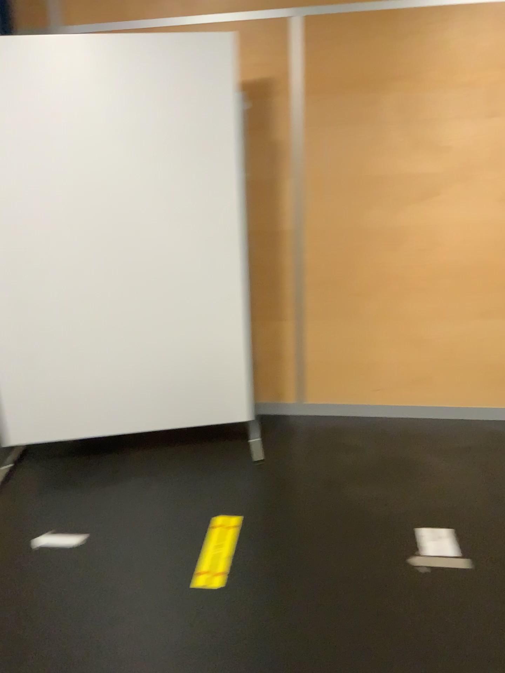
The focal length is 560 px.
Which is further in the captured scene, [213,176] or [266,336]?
[266,336]

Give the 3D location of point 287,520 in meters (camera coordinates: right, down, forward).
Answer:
(0.15, 0.79, 2.32)

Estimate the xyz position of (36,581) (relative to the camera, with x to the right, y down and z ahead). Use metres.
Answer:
(-0.78, 0.91, 2.04)

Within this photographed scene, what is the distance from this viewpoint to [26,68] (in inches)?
89.5

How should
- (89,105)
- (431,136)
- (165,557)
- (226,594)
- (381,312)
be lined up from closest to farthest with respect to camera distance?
(226,594) → (165,557) → (89,105) → (431,136) → (381,312)

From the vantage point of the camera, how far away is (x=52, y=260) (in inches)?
99.3

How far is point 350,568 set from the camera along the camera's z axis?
2035 mm

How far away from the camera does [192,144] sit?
2.45 m

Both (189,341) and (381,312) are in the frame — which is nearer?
(189,341)

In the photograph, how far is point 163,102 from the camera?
2381mm

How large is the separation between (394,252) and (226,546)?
1661 mm

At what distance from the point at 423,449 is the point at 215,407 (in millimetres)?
1061

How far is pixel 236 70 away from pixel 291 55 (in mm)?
428

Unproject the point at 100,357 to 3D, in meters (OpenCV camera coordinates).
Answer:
(-0.73, 0.14, 2.69)

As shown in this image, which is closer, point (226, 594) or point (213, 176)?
point (226, 594)

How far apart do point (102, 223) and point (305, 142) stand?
107 cm

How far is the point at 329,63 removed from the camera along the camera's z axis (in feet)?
8.73

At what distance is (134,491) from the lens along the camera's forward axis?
256 centimetres

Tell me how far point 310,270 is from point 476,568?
1599mm

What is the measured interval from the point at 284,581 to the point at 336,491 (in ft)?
1.97

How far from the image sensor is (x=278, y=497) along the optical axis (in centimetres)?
248

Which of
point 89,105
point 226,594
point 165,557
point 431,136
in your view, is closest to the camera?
point 226,594

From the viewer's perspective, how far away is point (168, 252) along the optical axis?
8.48 feet
